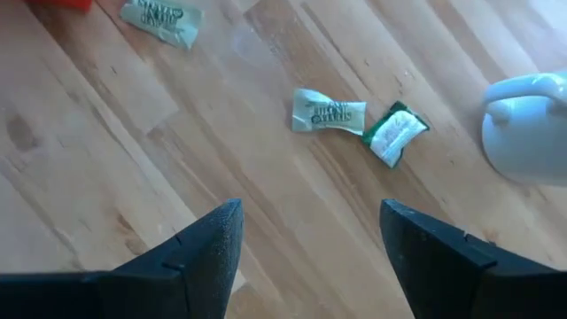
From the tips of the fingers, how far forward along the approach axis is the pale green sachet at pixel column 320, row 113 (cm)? 13.7 centimeters ahead.
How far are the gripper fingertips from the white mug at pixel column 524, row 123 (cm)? 18.2 centimeters.
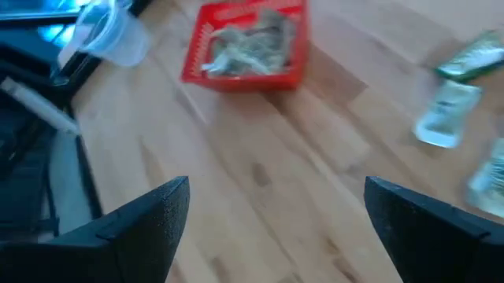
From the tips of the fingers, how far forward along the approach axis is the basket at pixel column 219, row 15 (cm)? 28.4 centimeters ahead.
